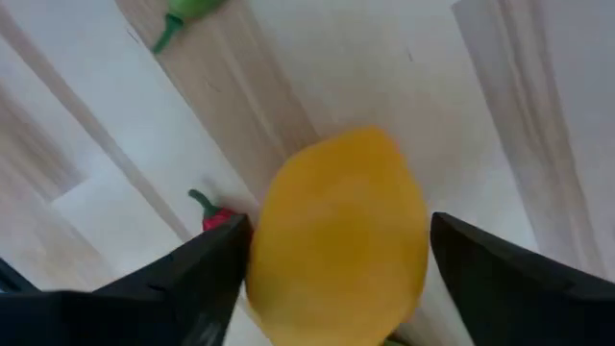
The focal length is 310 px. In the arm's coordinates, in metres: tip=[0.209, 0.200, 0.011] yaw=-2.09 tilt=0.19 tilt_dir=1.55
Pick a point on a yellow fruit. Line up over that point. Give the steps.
Yellow fruit: at (335, 235)
Spot straight below the gripper: (341, 227)
Error right in the picture ≈ 0.000 m
Error up in the picture ≈ 0.016 m (measured parallel to the ground, though from here the point appears below the landing spot)
Picture right, in the arm's axes = (cos(yaw), sin(yaw)) = (cos(-2.09), sin(-2.09)) = (-0.496, -0.868)
Picture up, in the arm's axes = (-sin(yaw), cos(yaw)) = (0.868, -0.496)
Move = error right × picture right + error up × picture up = 0.000 × (-0.496, -0.868) + 0.016 × (0.868, -0.496) = (0.014, -0.008) m
Target = tip + move = (0.209, 0.200) + (0.014, -0.008) = (0.223, 0.192) m
Distance to move = √(0.014² + (-0.008)²) = 0.016 m
Lined up before moving (within 0.02 m)? 0.016 < 0.02, so yes
